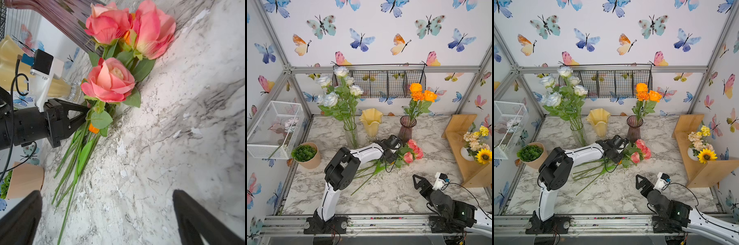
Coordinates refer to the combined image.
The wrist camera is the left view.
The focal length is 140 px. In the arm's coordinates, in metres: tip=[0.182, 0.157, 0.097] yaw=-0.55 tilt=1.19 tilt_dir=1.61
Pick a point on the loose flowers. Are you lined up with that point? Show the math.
Loose flowers: pixel (84, 153)
Where the gripper would land, going straight down: (179, 195)
Offset right in the picture ≈ -0.187 m
Offset up in the picture ≈ 0.070 m
Picture right, in the arm's axes = (cos(yaw), sin(yaw)) = (cos(-0.55), sin(-0.55)) = (0.853, -0.523)
Picture up, in the arm's axes = (-sin(yaw), cos(yaw)) = (0.523, 0.853)
Move = offset right · picture right + offset up · picture up = -0.187 · (0.853, -0.523) + 0.070 · (0.523, 0.853) = (-0.123, 0.158) m
New position = tip + move = (0.182, 0.157) + (-0.123, 0.158) = (0.059, 0.315) m
Length of the move = √((-0.123)² + 0.158²) = 0.200 m
Lined up (within 0.02 m)? 0.200 ≥ 0.02, so no
